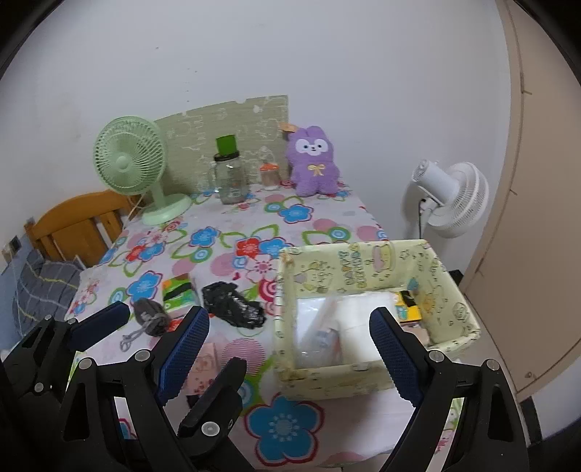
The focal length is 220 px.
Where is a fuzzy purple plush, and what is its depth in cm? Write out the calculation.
Location: (309, 150)
Edges: (291, 165), (333, 158)
Span in the image = sqrt((333 - 291)**2 + (165 - 158)**2) = 43 px
Physical span ~ 11.8 cm
Distance from the camera = focal length * physical span / span in the image = 220 * 11.8 / 43 = 60.4 cm
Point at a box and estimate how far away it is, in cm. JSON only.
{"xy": [341, 268], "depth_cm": 27.3}
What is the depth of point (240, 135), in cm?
61.8
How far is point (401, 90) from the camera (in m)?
0.539
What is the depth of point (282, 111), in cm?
58.5
